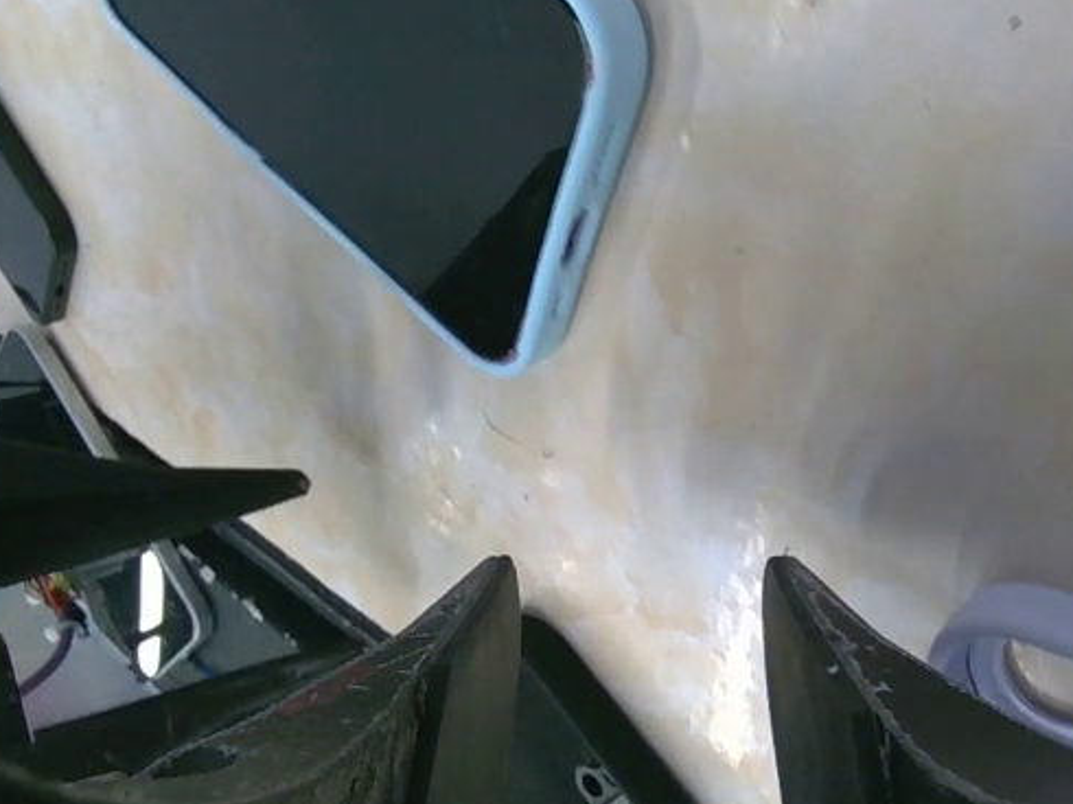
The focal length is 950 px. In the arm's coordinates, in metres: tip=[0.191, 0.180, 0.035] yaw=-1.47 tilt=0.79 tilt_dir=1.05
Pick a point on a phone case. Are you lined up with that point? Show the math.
Phone case: pixel (612, 29)
Spot straight below the gripper: (737, 509)
Gap right in the image ≈ -0.016 m
Gap up in the image ≈ 0.077 m
Image right, in the arm's axes = (cos(yaw), sin(yaw)) = (cos(-1.47), sin(-1.47)) = (0.101, -0.995)
Image up, in the arm's axes = (-sin(yaw), cos(yaw)) = (0.995, 0.101)
Move = gap right * image right + gap up * image up = -0.016 * (0.101, -0.995) + 0.077 * (0.995, 0.101) = (0.075, 0.024) m
New position = tip + move = (0.191, 0.180) + (0.075, 0.024) = (0.266, 0.204) m
Distance to move = sqrt(0.075^2 + 0.024^2) = 0.079 m
Lined up (within 0.02 m)? 0.079 >= 0.02, so no
